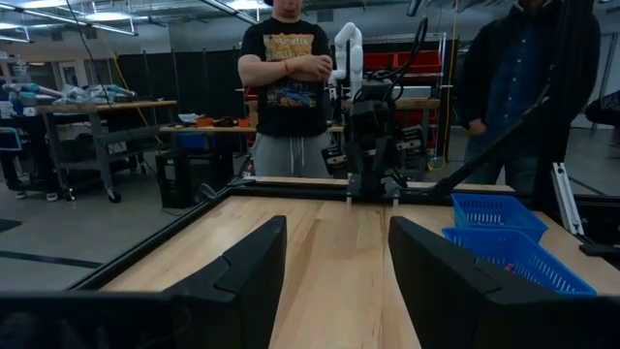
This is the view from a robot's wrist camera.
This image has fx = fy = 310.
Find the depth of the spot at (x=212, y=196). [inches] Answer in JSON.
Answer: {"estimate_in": 29.6}
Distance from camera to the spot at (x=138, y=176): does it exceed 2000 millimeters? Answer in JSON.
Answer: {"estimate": true}
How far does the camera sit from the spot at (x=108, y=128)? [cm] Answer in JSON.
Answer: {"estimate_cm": 361.9}
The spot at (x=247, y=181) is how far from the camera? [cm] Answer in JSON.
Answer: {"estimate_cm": 86.7}
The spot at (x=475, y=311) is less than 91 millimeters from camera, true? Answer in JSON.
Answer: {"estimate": true}
